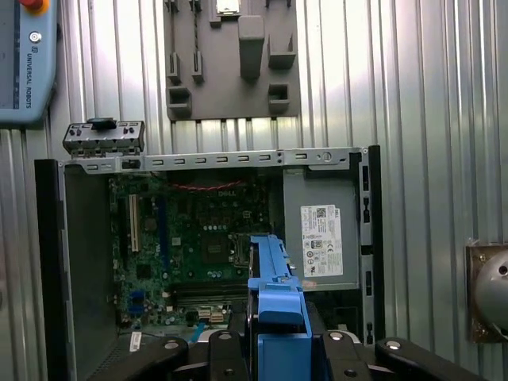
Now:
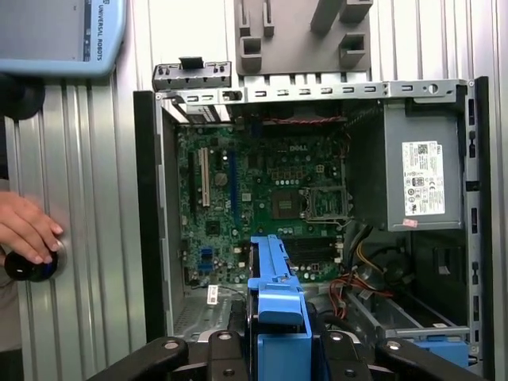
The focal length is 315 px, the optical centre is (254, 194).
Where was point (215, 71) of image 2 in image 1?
[125, 132]
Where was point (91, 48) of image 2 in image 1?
[20, 96]
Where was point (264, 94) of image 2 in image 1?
[161, 163]
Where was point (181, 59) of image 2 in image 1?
[91, 122]
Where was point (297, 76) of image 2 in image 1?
[228, 121]
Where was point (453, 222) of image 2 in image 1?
[351, 283]
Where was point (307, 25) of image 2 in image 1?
[237, 70]
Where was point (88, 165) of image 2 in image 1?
[23, 208]
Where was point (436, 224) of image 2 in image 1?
[335, 285]
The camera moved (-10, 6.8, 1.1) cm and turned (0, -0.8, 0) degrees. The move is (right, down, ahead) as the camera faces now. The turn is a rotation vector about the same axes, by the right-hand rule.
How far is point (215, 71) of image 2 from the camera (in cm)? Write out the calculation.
Same point in image 1: (125, 132)
Lens distortion: small
Without the rotation = (125, 132) rotated by (0, 0.8, 0) degrees = (130, 132)
Parallax in x = 130 - 215 = -85 px
Pixels from centre = 130 - 254 = -124 px
Depth = (focal length × move right - pixels from centre × move ahead) / parallax = (315 × (-10) - (-124) × 1.1) / (-85) = (-3150 - (-136.4)) / (-85) = -3013.6 / (-85) = 35.5 cm
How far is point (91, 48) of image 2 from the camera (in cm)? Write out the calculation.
Same point in image 1: (20, 96)
Lens distortion: small
Without the rotation = (20, 96) rotated by (0, 0.8, 0) degrees = (27, 97)
Parallax in x = 27 - 91 = -64 px
Pixels from centre = 27 - 254 = -227 px
Depth = (focal length × move right - pixels from centre × move ahead) / parallax = (315 × (-10) - (-227) × 1.1) / (-64) = (-3150 - (-249.7)) / (-64) = -2900.3 / (-64) = 45.3 cm
